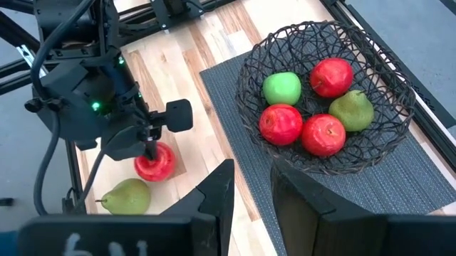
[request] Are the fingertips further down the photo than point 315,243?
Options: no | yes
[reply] no
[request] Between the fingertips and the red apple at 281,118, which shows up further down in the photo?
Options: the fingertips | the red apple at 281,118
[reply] the fingertips
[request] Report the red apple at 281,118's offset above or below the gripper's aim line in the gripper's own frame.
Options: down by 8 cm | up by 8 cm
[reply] down by 8 cm
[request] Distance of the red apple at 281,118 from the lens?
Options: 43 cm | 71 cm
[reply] 43 cm
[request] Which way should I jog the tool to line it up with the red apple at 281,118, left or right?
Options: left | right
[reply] right
